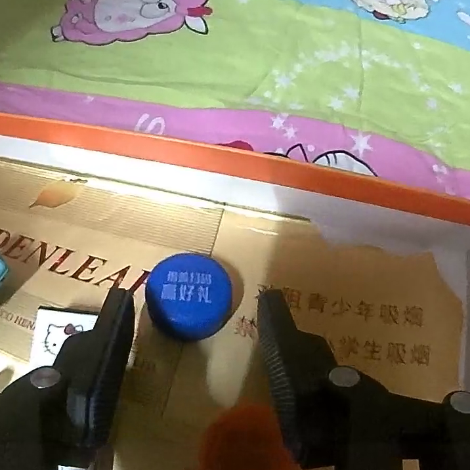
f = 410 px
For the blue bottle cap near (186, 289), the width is 2.9cm.
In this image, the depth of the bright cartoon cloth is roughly 22.5cm.
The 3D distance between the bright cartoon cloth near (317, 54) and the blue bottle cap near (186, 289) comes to 16.6cm.
